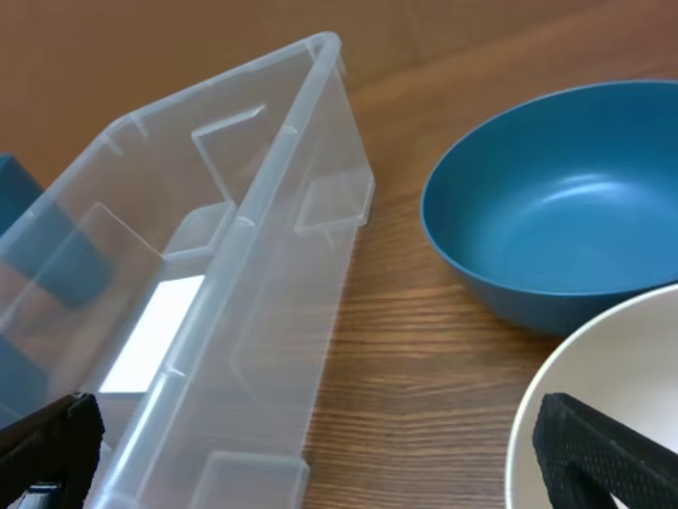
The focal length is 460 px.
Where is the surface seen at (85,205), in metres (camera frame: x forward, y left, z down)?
(0.414, 0.237, -0.046)

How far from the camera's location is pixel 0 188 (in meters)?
0.43

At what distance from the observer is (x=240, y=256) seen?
0.660 feet

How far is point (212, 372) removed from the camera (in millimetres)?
187

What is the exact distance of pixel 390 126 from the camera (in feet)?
1.62

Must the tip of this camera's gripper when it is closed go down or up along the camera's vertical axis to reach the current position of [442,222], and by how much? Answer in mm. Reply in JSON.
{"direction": "up", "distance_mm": 54}

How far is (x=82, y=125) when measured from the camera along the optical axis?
769mm

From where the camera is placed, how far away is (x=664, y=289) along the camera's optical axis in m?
0.18

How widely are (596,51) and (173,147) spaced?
42.4 cm

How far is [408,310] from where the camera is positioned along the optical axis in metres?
0.31

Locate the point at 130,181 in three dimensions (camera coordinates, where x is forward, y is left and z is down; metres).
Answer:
(0.462, 0.216, -0.075)

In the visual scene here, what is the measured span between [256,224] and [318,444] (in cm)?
13.7

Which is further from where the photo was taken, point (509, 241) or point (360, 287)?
point (360, 287)

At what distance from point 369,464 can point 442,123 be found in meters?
0.33

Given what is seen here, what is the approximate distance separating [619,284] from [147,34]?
2.138 feet

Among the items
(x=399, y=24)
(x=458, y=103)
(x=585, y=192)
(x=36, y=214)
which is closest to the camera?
(x=585, y=192)

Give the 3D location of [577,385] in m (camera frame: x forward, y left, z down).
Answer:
(0.185, -0.093, 0.051)

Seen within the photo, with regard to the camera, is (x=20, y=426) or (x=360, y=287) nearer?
(x=20, y=426)

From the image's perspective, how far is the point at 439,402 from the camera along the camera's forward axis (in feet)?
0.83

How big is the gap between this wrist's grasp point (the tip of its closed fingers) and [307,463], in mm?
184

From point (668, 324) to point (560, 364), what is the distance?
0.151 ft

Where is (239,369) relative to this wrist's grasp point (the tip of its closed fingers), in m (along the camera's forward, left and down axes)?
(0.112, 0.040, 0.018)

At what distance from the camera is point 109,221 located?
17.03 inches

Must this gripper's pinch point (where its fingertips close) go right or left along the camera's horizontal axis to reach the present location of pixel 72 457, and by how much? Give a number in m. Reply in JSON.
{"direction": "left", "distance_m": 0.045}

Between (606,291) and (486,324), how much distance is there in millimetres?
94

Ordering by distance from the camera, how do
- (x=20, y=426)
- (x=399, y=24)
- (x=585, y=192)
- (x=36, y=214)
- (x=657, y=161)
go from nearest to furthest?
(x=20, y=426), (x=657, y=161), (x=585, y=192), (x=36, y=214), (x=399, y=24)

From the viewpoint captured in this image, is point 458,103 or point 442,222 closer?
point 442,222
